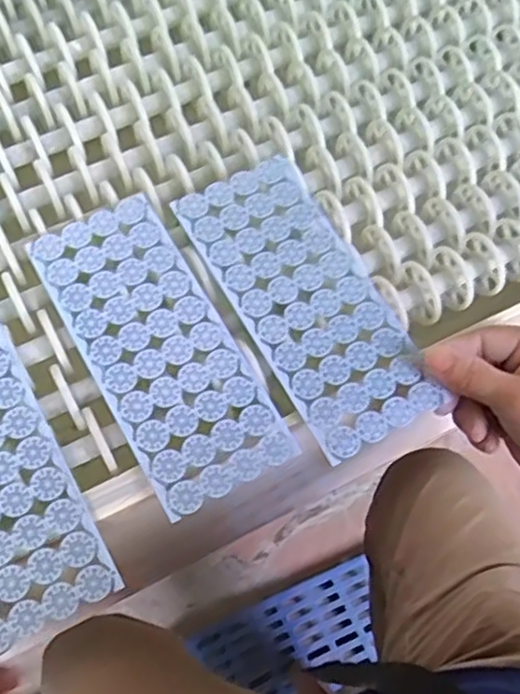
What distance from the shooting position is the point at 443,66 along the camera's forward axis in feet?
1.705

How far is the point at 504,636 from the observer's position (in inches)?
20.10

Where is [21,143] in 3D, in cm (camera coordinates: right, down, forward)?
(-15.8, -13.4, 47.2)

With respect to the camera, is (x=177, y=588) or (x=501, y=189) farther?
(x=177, y=588)

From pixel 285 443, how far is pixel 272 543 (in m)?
0.929

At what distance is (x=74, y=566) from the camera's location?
33.9 cm

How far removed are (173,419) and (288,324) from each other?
3.43 inches

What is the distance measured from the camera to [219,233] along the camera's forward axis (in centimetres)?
42.7

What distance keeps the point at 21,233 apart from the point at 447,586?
430mm

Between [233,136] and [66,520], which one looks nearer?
[66,520]

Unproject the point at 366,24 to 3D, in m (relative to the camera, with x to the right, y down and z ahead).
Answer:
(0.077, -0.232, 0.530)

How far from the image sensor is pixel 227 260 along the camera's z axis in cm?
42.0

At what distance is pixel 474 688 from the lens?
0.409 meters

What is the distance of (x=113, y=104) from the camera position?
1.633ft

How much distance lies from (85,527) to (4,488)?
48 millimetres

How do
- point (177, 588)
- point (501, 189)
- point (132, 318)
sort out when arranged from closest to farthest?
1. point (132, 318)
2. point (501, 189)
3. point (177, 588)

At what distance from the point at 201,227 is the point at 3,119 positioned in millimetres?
168

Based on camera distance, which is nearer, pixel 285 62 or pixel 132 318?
pixel 132 318

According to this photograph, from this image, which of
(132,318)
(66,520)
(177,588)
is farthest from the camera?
(177,588)

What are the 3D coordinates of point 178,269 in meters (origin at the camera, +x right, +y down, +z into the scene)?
(-0.048, -0.045, 0.415)

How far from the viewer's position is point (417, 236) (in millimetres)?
451

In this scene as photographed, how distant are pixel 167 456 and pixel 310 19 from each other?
34.7 cm

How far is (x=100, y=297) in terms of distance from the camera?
406 mm
